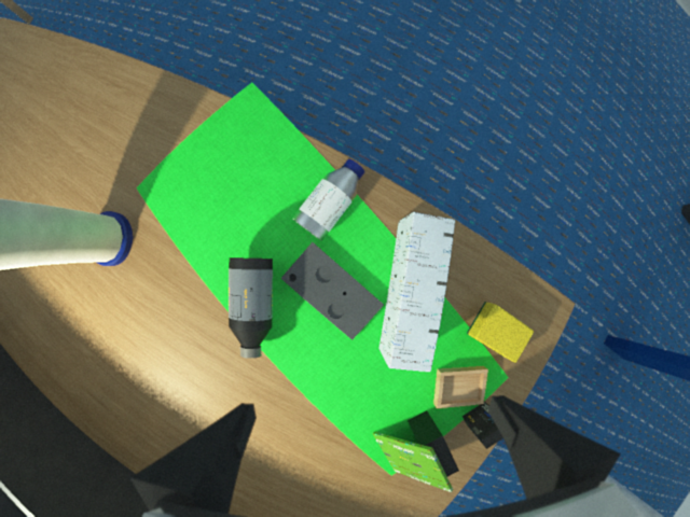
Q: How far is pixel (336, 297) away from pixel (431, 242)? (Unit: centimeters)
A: 15.4 cm
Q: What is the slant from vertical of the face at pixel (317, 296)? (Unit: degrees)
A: 90 degrees
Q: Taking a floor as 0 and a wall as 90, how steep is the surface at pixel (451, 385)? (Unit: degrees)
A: 0 degrees
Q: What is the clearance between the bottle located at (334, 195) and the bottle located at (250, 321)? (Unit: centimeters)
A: 5.9 cm
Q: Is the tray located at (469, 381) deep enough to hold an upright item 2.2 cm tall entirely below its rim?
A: No
